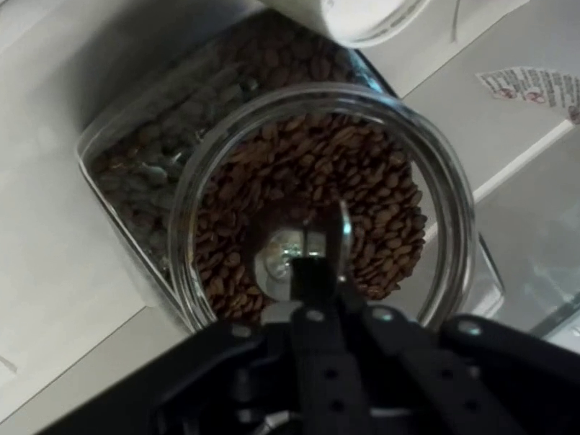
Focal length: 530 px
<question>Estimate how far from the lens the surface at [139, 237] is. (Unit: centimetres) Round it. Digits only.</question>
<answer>22</answer>
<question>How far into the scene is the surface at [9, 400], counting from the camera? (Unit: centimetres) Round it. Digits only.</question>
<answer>41</answer>
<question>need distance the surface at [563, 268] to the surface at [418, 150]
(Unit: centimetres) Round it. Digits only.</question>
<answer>21</answer>
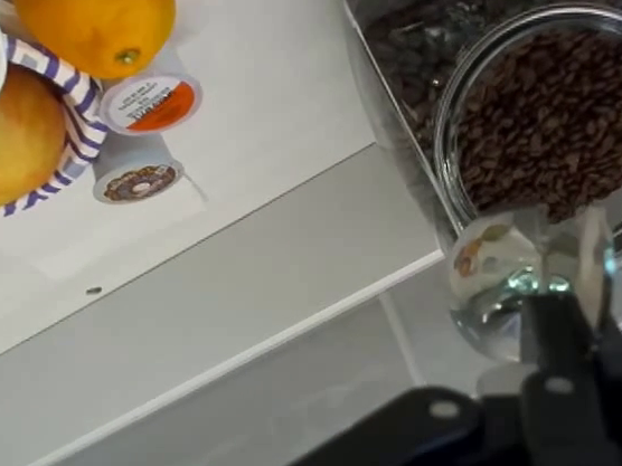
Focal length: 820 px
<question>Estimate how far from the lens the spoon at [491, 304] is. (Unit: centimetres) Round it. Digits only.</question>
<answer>18</answer>
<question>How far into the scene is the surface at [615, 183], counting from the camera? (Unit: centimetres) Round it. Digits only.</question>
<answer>50</answer>
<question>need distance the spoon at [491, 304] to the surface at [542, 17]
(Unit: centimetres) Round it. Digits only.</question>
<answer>21</answer>
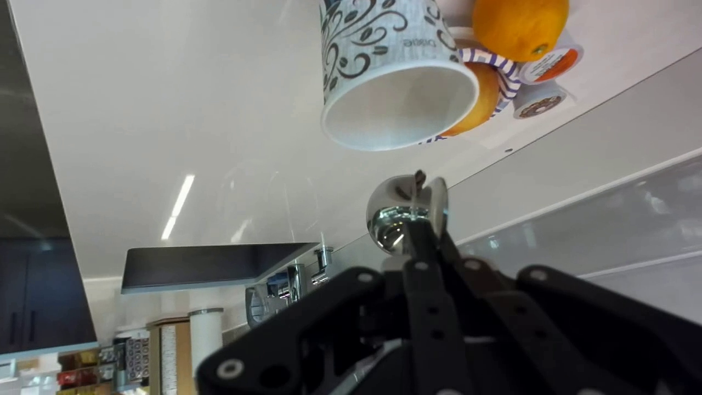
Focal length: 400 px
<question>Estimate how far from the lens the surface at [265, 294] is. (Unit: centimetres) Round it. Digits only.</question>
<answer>112</answer>
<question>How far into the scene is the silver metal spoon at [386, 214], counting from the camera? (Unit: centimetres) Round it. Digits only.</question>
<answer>19</answer>
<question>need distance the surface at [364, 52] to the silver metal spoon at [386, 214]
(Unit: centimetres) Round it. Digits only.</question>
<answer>8</answer>
